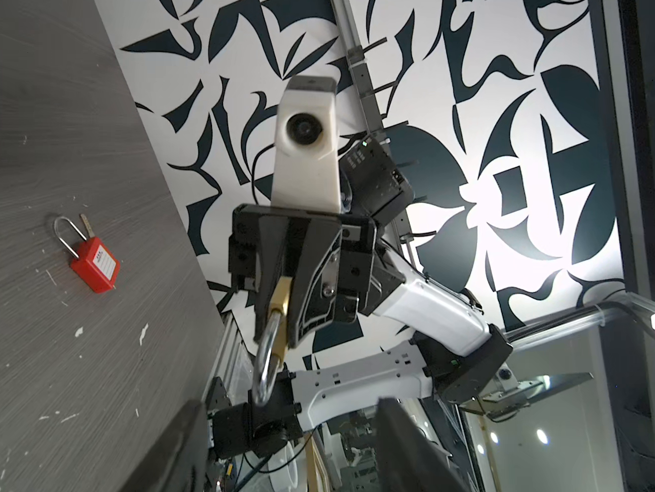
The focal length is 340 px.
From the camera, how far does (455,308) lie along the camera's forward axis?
452mm

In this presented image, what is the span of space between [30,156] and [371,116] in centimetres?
58.6

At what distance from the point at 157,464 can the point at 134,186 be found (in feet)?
1.749

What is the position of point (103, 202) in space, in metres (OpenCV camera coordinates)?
(-0.297, -0.054, 0.412)

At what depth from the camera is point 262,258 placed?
7.80 inches

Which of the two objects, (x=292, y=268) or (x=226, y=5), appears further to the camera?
(x=226, y=5)

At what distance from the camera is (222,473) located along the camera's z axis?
50.0 centimetres

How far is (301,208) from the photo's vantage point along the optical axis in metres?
0.232

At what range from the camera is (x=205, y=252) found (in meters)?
0.757

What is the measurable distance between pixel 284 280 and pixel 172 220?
1.703 feet

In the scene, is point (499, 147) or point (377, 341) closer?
point (499, 147)

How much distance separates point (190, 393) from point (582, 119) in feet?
3.057

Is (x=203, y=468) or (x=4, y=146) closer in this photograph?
(x=203, y=468)

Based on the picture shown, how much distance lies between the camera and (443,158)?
769 mm

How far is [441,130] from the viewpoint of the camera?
753 millimetres

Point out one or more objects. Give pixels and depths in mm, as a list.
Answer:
- brass padlock (278,303): 164 mm

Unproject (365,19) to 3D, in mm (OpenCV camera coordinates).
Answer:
(74, -431, 676)

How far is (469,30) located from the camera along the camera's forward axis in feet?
2.331
